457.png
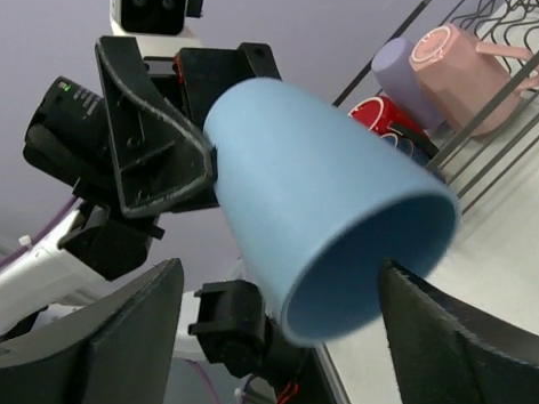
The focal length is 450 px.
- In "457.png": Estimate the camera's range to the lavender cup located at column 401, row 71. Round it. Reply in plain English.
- Somewhere near 21 inches.
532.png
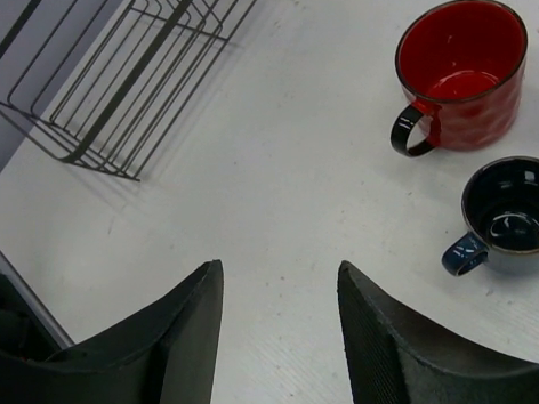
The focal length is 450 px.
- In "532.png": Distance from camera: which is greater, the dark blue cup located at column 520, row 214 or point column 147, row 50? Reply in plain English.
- Farther: point column 147, row 50
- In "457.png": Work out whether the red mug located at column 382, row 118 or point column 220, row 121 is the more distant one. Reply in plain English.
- The red mug located at column 382, row 118 is farther.
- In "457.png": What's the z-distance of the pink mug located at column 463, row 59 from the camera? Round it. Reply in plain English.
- Roughly 18 inches from the viewpoint.
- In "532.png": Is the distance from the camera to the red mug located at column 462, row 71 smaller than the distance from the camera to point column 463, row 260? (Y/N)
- N
